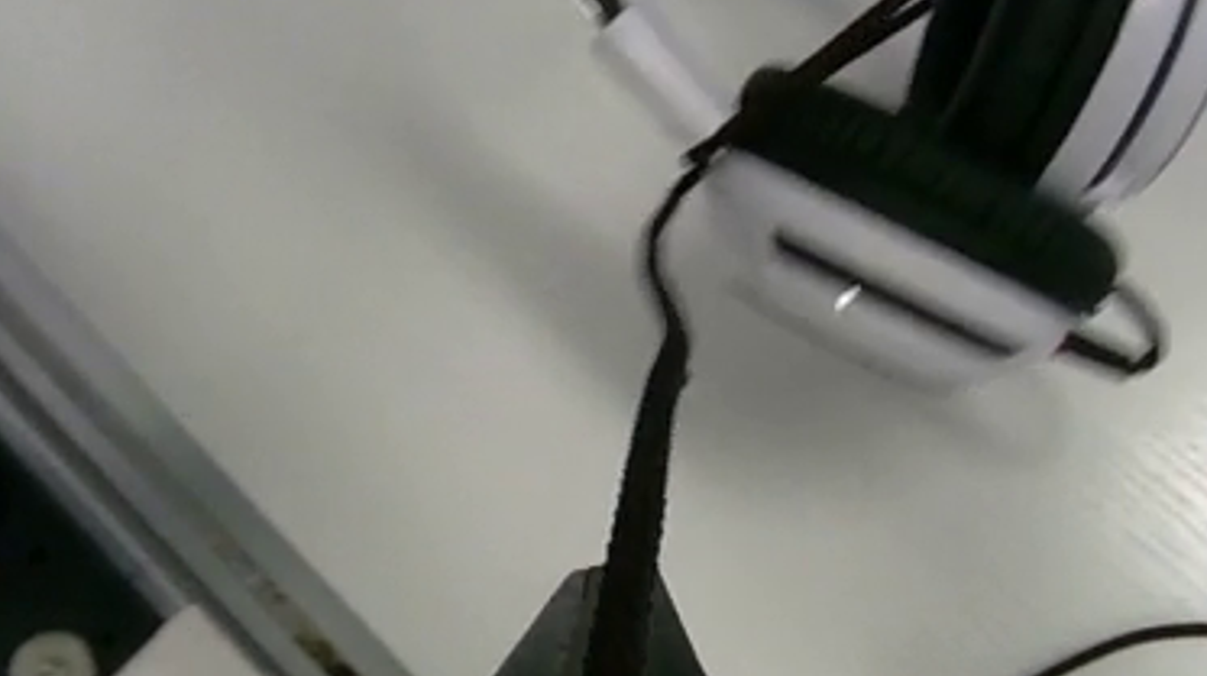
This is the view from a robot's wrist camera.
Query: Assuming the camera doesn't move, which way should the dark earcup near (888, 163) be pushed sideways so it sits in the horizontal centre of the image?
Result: left
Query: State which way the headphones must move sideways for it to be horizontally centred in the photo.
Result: left
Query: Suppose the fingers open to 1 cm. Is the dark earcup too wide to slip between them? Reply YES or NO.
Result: YES
